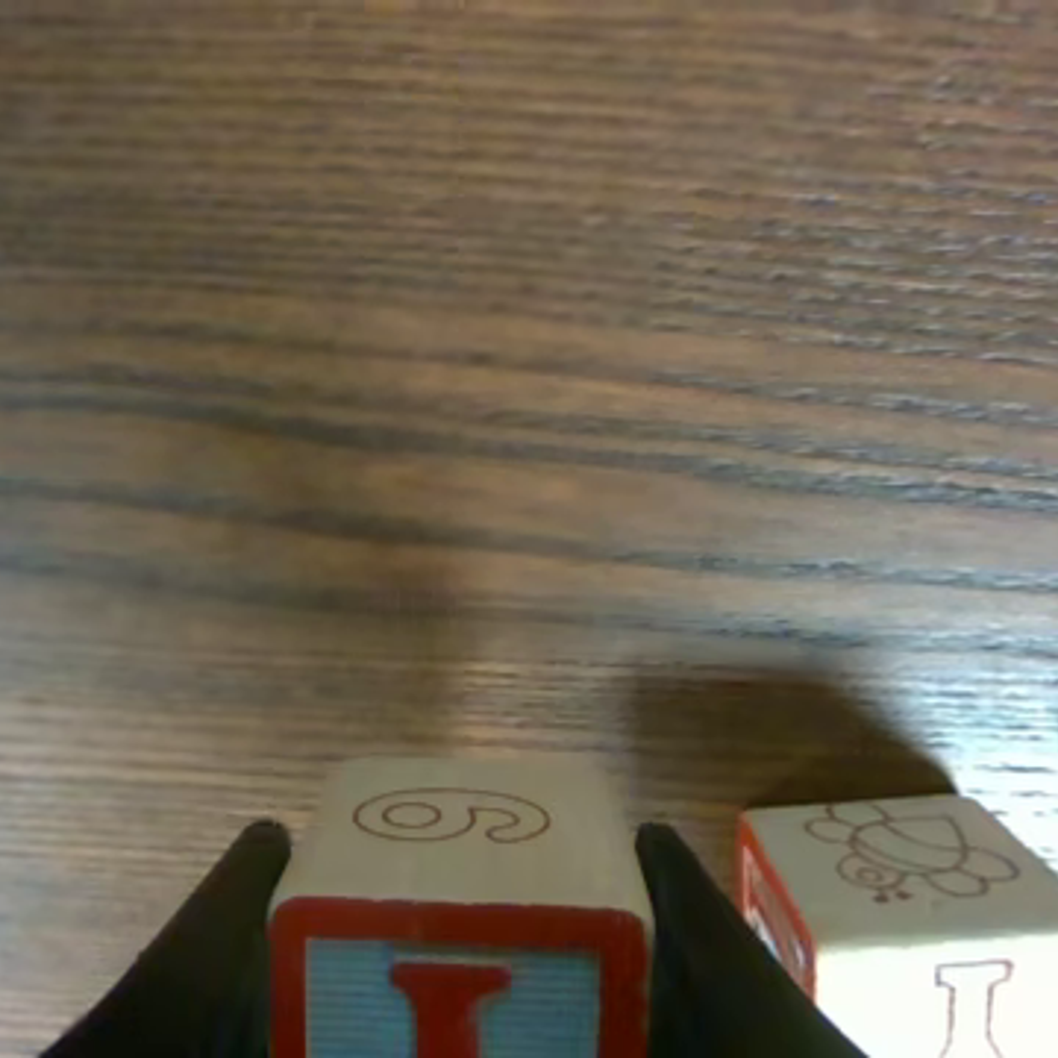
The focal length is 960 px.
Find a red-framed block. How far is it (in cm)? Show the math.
Location: (465, 938)
Edges: (268, 906), (648, 906)
Size in the image = 648 − 268 = 380 px
Real size ≈ 2.9 cm
Depth = focal length × real size / size in the image = 960 × 2.9 / 380 = 7.3 cm
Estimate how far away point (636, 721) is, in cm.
12.4
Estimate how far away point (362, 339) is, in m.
0.115
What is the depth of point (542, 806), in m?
0.087
